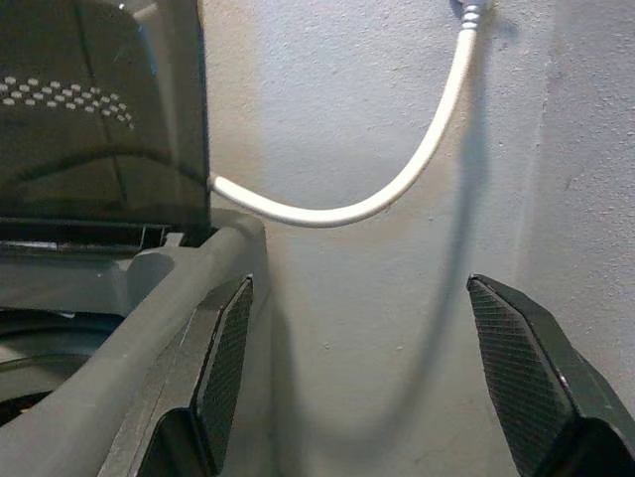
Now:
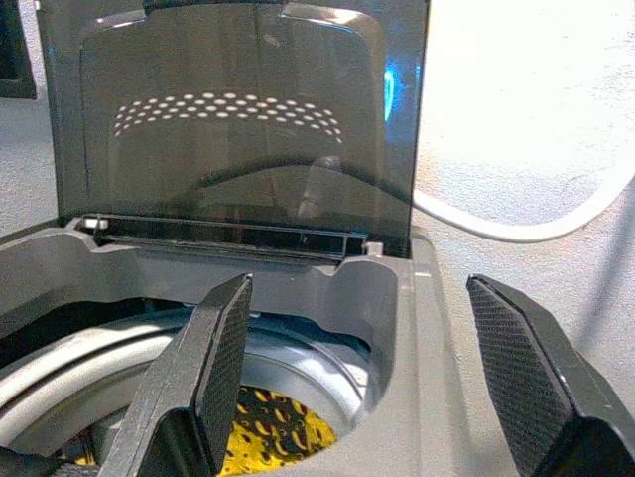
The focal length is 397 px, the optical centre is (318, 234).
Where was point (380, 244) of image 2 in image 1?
[181, 235]
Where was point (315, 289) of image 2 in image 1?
[121, 285]
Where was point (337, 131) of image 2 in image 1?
[128, 117]
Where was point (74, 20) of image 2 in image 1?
out of view
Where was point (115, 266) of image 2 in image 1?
out of view
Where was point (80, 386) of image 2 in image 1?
out of view
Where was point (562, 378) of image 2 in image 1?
on the gripper
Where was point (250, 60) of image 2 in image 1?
[30, 42]
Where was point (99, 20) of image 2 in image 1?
out of view
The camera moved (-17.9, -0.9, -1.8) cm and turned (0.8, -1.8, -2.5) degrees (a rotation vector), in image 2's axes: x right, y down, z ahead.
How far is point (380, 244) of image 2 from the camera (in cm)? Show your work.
Same point in image 1: (181, 235)
Lens distortion: small
With the camera's turn undone = (181, 235) rotated by (-0.8, 1.8, 2.5) degrees = (195, 235)
Parallax in x = 195 − 380 = -185 px
Pixels from centre = 195 − 318 = -123 px
Depth = (focal length × move right − pixels from centre × move ahead) / parallax = (397 × (-17.9) − (-123) × (-1.8)) / (-185) = (-7106.3 − 221.4) / (-185) = -7327.7 / (-185) = 39.6 cm
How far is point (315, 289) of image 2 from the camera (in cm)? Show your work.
Same point in image 1: (121, 285)
Lens distortion: small
With the camera's turn undone = (121, 285) rotated by (-0.8, 1.8, 2.5) degrees = (134, 282)
Parallax in x = 134 − 315 = -181 px
Pixels from centre = 134 − 318 = -184 px
Depth = (focal length × move right − pixels from centre × move ahead) / parallax = (397 × (-17.9) − (-184) × (-1.8)) / (-181) = (-7106.3 − 331.2) / (-181) = -7437.5 / (-181) = 41.1 cm
